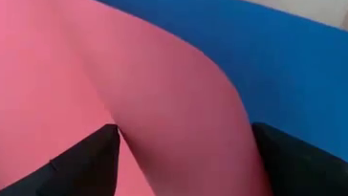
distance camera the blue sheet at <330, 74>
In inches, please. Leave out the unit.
5.3
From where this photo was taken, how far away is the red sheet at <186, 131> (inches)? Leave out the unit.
4.2
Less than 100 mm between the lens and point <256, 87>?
No
